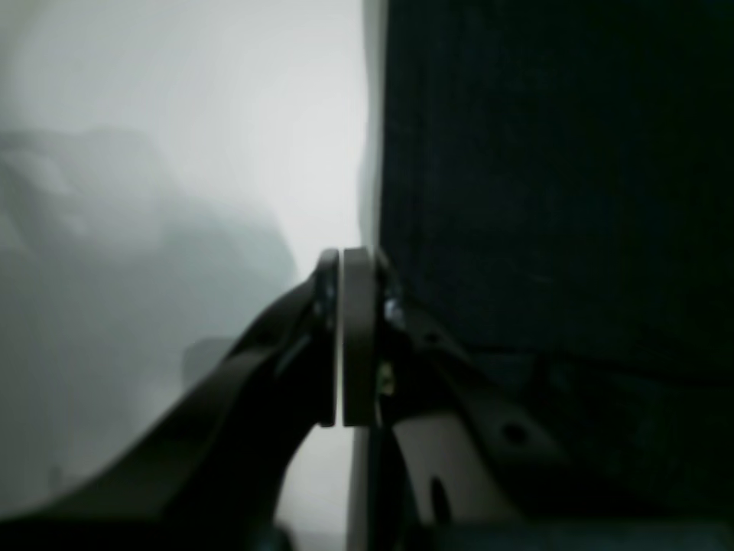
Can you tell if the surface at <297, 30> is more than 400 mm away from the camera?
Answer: No.
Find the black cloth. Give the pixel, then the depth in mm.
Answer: <618, 190>, 155 mm
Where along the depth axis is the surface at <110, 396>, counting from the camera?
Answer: That's 188 mm.
